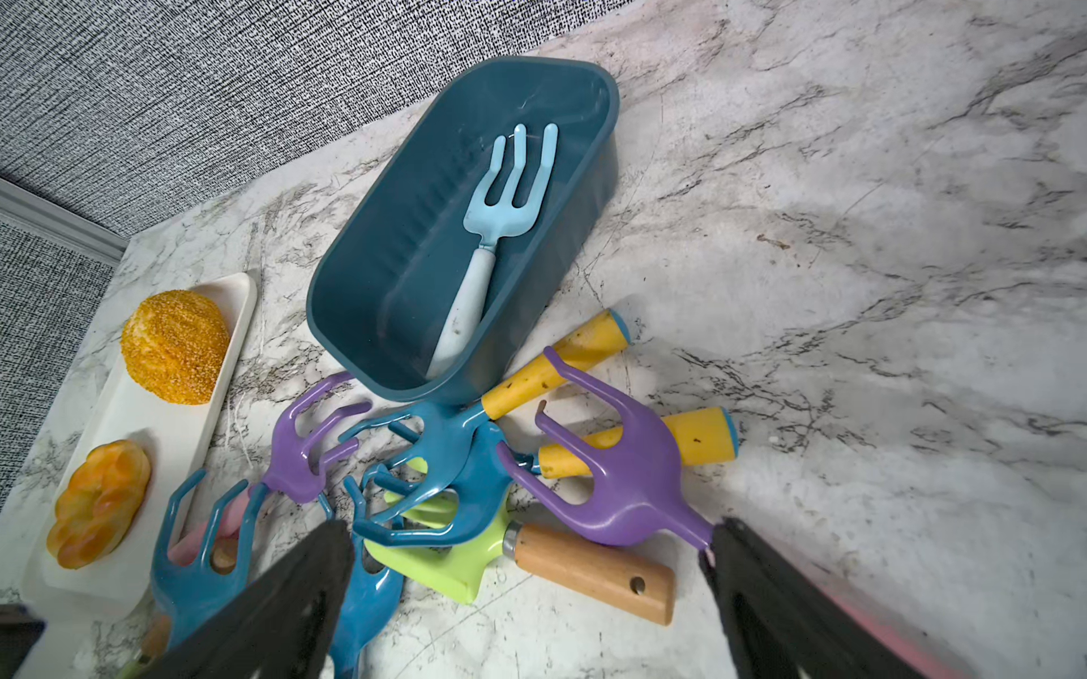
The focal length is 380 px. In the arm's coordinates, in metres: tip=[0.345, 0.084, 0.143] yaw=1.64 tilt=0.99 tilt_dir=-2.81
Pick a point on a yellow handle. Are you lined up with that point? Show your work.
Yellow handle: pixel (700, 430)
Spot straight below the gripper: (616, 541)
Offset right in the image: about 0.047 m
Offset up in the image: about 0.047 m
Image right, in the arm's axes = (cos(yaw), sin(yaw)) = (cos(1.64), sin(1.64)) = (-0.069, 0.998)
Image up, in the arm's axes = (-sin(yaw), cos(yaw)) = (-0.998, -0.069)
Move = offset right * image right + offset up * image up = 0.047 * (-0.069, 0.998) + 0.047 * (-0.998, -0.069) = (-0.050, 0.044) m
Target = tip + move = (0.345, 0.084) + (-0.050, 0.044) = (0.295, 0.128) m
Length of the move = sqrt((-0.050)^2 + 0.044^2) = 0.067 m
Lined up (within 0.02 m)? 0.067 >= 0.02, so no
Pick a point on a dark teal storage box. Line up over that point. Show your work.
Dark teal storage box: pixel (394, 265)
Spot straight below the gripper: (616, 541)
Offset right in the image: about -0.170 m
Offset up in the image: about 0.196 m
Image right, in the arm's axes = (cos(yaw), sin(yaw)) = (cos(1.64), sin(1.64)) = (-0.069, 0.998)
Image up, in the arm's axes = (-sin(yaw), cos(yaw)) = (-0.998, -0.069)
Move = offset right * image right + offset up * image up = -0.170 * (-0.069, 0.998) + 0.196 * (-0.998, -0.069) = (-0.184, -0.183) m
Target = tip + move = (0.345, 0.084) + (-0.184, -0.183) = (0.161, -0.099) m
Length of the move = sqrt((-0.184)^2 + (-0.183)^2) = 0.260 m
Lined up to begin with (within 0.02 m)? 0.260 >= 0.02, so no
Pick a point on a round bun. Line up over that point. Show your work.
Round bun: pixel (175, 338)
Spot straight below the gripper: (616, 541)
Offset right in the image: about -0.404 m
Offset up in the image: about 0.159 m
Image right, in the arm's axes = (cos(yaw), sin(yaw)) = (cos(1.64), sin(1.64)) = (-0.069, 0.998)
Image up, in the arm's axes = (-sin(yaw), cos(yaw)) = (-0.998, -0.069)
Move = offset right * image right + offset up * image up = -0.404 * (-0.069, 0.998) + 0.159 * (-0.998, -0.069) = (-0.131, -0.414) m
Target = tip + move = (0.345, 0.084) + (-0.131, -0.414) = (0.214, -0.330) m
Length of the move = sqrt((-0.131)^2 + (-0.414)^2) = 0.434 m
Lined up to begin with (within 0.02 m)? 0.434 >= 0.02, so no
